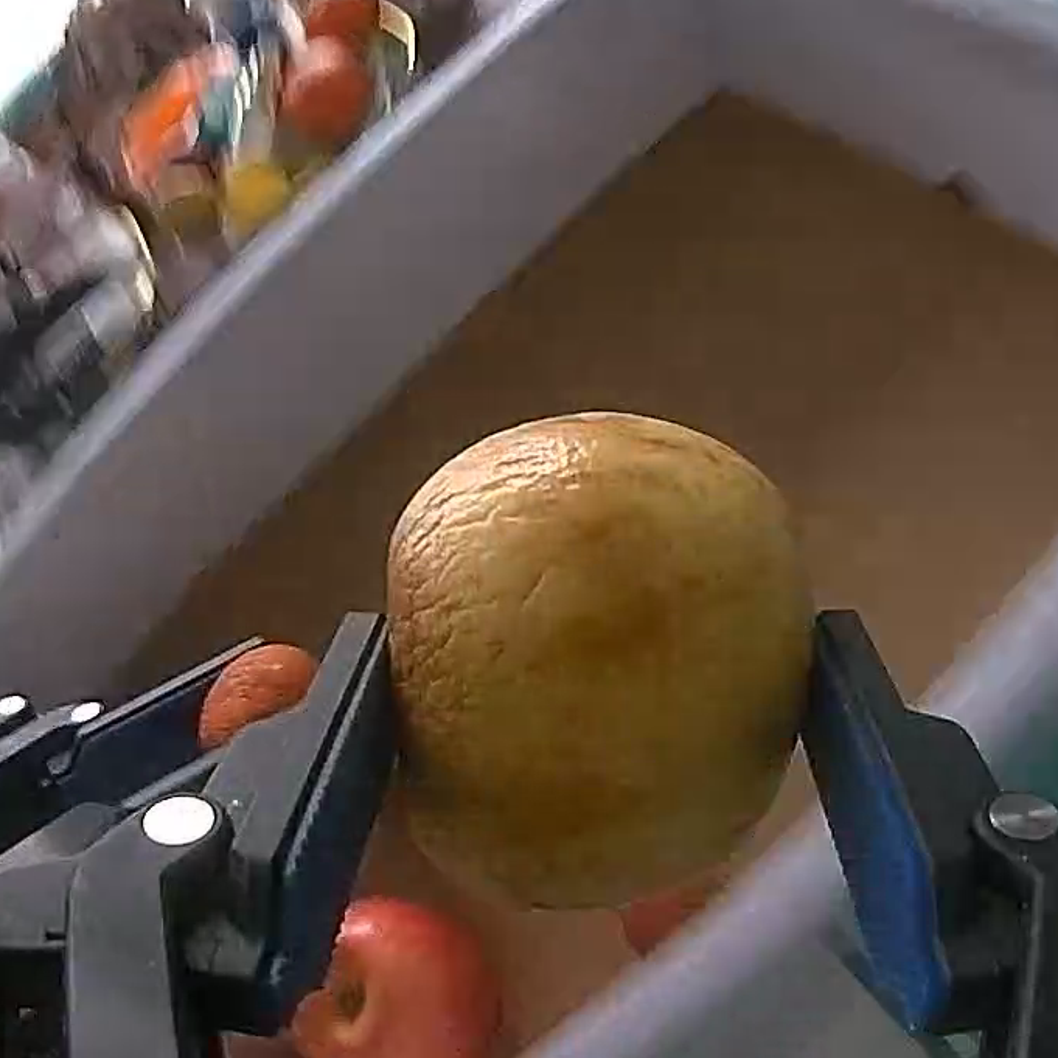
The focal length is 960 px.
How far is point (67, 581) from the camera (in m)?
0.376
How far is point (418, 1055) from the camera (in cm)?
22.7
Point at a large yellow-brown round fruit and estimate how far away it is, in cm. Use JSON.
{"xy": [602, 614], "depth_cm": 9.5}
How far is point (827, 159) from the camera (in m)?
0.377
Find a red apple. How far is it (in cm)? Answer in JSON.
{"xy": [404, 1007], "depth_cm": 23.1}
